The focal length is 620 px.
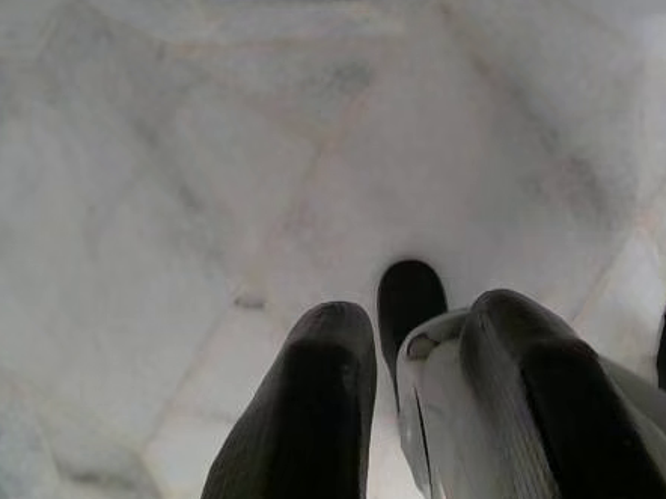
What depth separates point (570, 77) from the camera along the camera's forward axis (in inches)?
25.19

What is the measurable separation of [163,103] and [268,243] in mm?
190

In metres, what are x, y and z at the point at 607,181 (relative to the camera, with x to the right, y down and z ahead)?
(0.291, -0.071, 0.634)

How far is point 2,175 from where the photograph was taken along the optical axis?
702mm

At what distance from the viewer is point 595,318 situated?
24.87 inches

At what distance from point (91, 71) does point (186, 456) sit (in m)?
0.431

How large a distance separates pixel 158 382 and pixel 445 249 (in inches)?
13.48

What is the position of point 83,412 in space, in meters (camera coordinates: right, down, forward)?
(-0.274, 0.180, 0.686)

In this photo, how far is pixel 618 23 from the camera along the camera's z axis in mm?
637

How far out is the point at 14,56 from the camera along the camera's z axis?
0.702 meters

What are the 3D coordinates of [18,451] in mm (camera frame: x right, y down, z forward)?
(-348, 225, 693)

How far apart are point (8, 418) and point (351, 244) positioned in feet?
1.402

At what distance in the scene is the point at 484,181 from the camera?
64.5 cm

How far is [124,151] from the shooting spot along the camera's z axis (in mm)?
686

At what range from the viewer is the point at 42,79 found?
0.698 m

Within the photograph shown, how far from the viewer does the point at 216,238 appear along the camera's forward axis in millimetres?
673

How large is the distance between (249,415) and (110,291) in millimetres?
654

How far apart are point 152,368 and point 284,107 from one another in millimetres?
316
